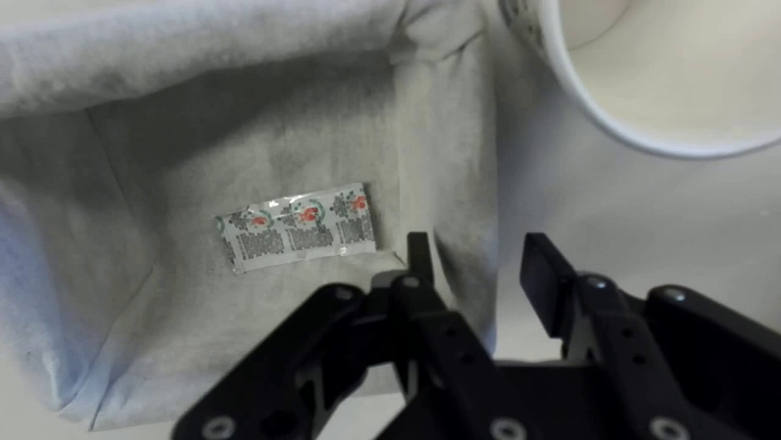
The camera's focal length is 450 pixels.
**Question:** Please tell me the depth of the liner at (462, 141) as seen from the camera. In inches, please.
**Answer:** 5.2

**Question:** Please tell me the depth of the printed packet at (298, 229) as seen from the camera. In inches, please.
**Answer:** 8.6

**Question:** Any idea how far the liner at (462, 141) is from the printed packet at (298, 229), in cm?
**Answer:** 11.2

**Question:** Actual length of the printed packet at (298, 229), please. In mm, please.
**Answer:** 73

